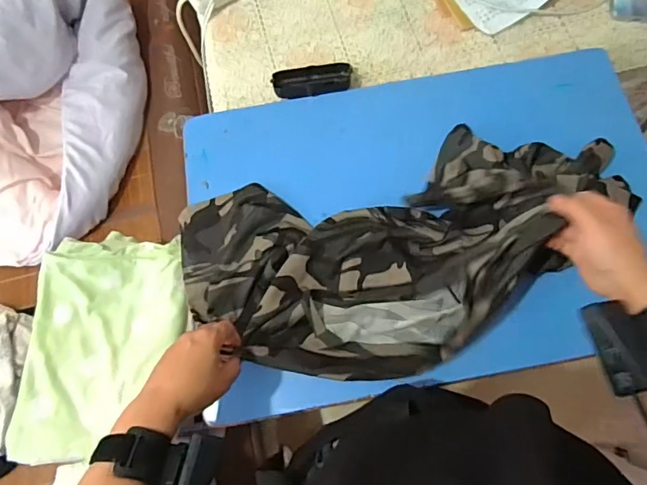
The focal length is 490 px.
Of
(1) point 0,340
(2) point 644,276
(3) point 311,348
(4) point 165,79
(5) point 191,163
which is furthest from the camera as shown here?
(4) point 165,79

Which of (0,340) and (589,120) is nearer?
(589,120)

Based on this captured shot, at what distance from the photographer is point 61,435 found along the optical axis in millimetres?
756

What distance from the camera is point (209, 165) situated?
654 millimetres

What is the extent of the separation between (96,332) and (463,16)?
0.740 m

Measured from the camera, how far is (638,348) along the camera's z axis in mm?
368

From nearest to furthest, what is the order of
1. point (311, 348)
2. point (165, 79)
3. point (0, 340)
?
point (311, 348) → point (0, 340) → point (165, 79)

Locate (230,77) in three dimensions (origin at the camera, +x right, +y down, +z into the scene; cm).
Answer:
(-13.7, -24.5, 71.5)

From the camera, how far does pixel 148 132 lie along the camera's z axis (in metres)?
1.085

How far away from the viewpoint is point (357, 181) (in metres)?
0.654

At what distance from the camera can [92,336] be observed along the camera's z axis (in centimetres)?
77.3

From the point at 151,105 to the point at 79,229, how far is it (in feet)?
1.063

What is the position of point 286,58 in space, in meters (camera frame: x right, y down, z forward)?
(-0.055, -0.275, 0.714)

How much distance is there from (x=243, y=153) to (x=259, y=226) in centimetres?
11.8

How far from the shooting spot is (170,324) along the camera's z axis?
29.98 inches

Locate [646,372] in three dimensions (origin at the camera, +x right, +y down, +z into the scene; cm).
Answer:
(24.4, 9.8, 36.0)

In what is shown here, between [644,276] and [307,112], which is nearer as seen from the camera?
[644,276]

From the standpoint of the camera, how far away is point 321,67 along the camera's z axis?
689 millimetres

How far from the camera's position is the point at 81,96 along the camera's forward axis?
1.026m

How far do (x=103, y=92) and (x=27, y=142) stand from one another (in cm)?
19.1

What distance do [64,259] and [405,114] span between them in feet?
1.850

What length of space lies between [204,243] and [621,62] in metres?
0.668

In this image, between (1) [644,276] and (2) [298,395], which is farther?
(2) [298,395]
